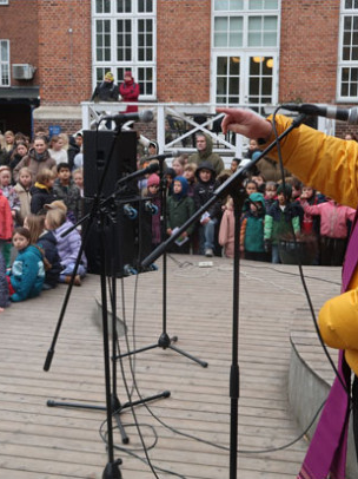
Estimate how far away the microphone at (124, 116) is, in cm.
337.9
